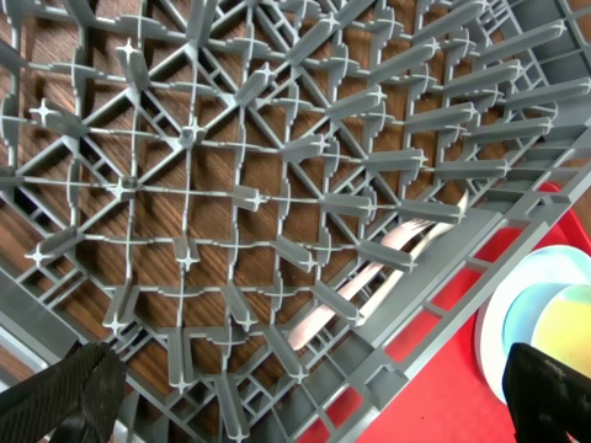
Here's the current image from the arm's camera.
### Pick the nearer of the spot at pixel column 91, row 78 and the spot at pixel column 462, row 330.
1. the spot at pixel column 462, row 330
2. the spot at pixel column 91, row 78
2

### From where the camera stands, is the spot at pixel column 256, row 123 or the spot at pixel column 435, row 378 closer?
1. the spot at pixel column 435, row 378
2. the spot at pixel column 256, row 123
2

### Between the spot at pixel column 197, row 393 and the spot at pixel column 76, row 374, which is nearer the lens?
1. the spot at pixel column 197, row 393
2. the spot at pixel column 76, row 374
2

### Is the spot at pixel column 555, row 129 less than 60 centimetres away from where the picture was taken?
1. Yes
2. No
1

